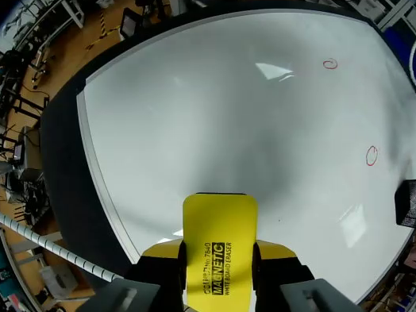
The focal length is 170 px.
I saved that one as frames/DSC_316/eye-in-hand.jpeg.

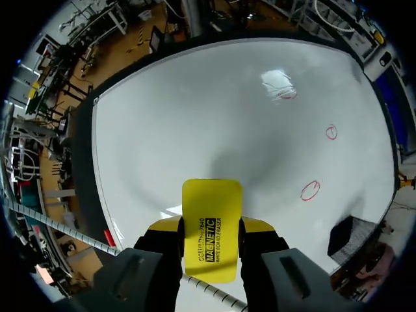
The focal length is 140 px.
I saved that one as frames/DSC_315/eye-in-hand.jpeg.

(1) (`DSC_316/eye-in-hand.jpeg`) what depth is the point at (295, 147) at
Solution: I'd estimate 6.7 in.
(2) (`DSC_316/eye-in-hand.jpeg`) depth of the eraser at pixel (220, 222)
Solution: The eraser at pixel (220, 222) sits about 3.7 in away.
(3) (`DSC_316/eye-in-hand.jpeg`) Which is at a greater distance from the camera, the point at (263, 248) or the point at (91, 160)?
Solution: Looks like the point at (91, 160).
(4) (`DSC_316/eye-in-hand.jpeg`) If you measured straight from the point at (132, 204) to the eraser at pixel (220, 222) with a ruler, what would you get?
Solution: Roughly 4.7 in in a straight line.
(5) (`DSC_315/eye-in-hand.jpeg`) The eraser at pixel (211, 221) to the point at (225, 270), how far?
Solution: That's roughly 1.9 in.
